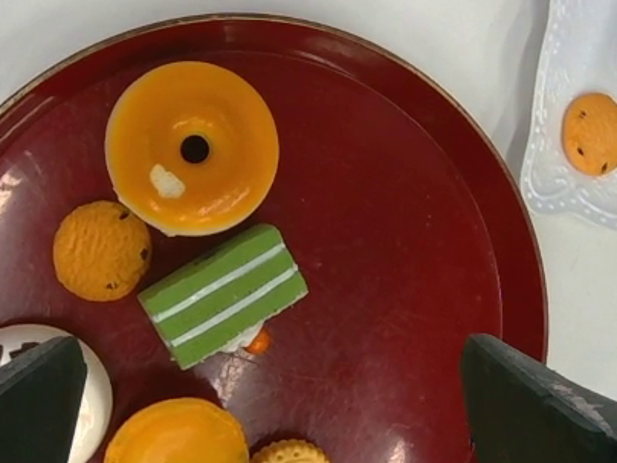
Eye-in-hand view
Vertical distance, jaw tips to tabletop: 160 mm
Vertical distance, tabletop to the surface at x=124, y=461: 28 mm
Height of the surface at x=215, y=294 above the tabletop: 32 mm
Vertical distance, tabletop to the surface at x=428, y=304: 0 mm
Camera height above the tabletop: 300 mm
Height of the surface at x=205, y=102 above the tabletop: 32 mm
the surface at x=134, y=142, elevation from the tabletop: 34 mm
